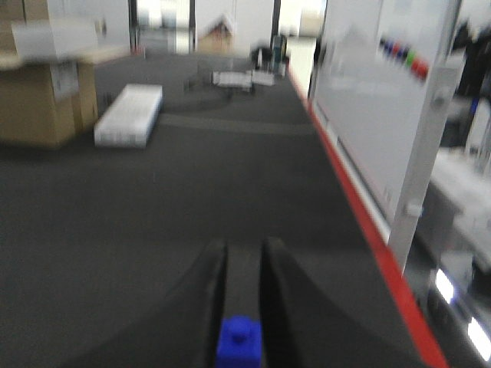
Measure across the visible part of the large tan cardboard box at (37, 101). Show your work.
True size ~ 22.2 cm
Endpoints: (37, 65), (37, 146)
Size in pixels = 146 - 65 = 81 px
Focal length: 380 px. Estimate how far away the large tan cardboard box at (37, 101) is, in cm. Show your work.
Depth = focal length * true size / size in pixels = 380 * 22.2 / 81 = 104.1 cm
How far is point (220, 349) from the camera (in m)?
0.387
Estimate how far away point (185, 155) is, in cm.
106.3
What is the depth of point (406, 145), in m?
0.688
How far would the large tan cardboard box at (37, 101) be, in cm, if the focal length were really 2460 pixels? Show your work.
Depth = focal length * true size / size in pixels = 2460 * 22.2 / 81 = 674.2 cm
